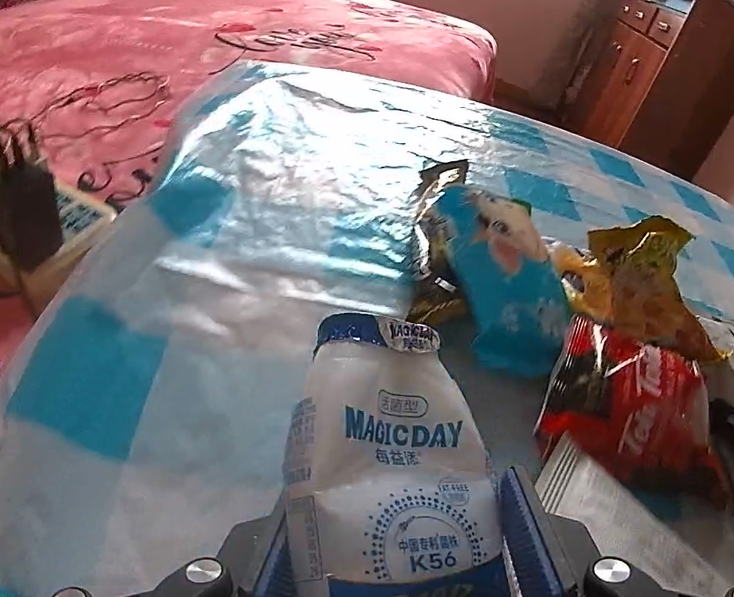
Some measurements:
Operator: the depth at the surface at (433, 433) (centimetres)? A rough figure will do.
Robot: Around 11 centimetres.
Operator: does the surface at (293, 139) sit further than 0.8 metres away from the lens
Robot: no
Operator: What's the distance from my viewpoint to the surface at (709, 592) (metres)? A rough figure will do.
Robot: Estimated at 0.12 metres.
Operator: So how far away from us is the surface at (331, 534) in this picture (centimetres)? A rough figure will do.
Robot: Roughly 9 centimetres from the viewpoint.
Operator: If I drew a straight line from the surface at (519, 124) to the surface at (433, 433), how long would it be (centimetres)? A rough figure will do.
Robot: approx 41 centimetres
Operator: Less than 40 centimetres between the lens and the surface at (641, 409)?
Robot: yes
